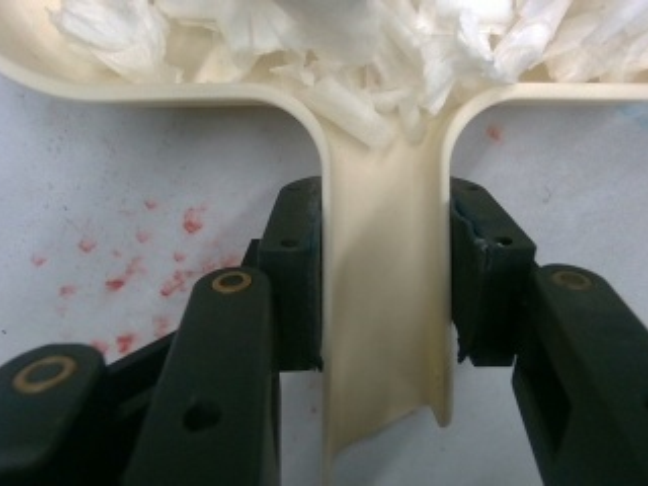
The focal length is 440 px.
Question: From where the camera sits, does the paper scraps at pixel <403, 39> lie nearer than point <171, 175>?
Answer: Yep.

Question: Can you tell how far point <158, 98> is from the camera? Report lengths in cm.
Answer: 8.0 centimeters.

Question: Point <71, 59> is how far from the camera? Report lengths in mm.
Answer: 93 millimeters.

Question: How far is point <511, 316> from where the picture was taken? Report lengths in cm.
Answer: 6.8 centimeters.

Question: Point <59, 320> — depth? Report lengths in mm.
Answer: 115 millimeters.

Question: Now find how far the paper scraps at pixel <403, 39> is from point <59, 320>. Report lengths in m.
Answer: 0.106 meters.

